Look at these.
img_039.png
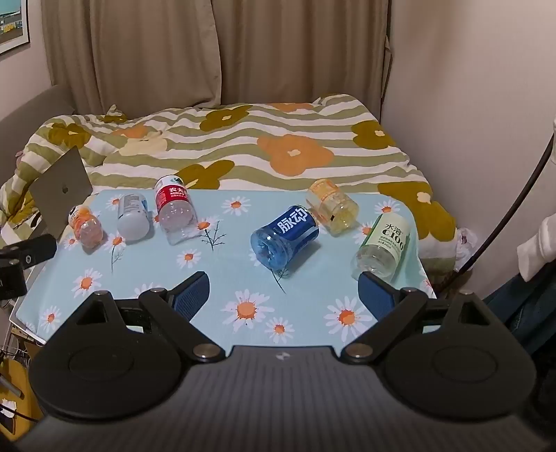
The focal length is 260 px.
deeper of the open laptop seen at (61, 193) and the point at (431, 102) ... The point at (431, 102).
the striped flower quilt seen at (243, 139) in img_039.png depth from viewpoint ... 37.9 inches.
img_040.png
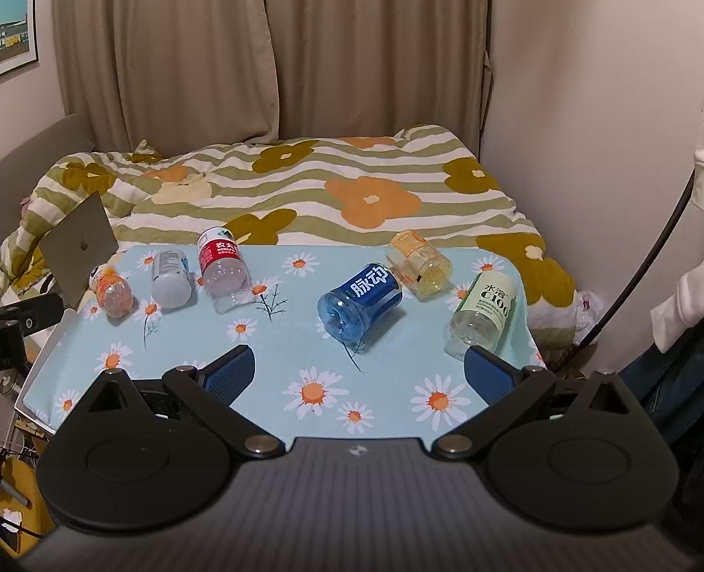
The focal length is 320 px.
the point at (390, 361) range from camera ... 14.2 inches.
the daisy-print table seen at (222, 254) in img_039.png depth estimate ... 15.5 inches.
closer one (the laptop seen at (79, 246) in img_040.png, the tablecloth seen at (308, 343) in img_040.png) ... The tablecloth.
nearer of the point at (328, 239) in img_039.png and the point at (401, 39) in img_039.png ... The point at (328, 239) in img_039.png.
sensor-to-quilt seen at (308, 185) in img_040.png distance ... 38.0 inches.
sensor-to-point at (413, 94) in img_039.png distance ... 40.3 inches.
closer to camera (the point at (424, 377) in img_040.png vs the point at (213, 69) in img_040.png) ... The point at (424, 377) in img_040.png.
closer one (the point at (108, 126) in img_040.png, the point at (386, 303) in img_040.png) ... The point at (386, 303) in img_040.png.
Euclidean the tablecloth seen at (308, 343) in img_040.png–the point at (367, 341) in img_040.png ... 2.7 inches.
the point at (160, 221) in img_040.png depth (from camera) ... 36.4 inches.
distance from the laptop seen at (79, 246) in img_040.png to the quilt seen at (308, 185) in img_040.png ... 27.8 inches.
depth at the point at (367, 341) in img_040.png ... 15.0 inches.
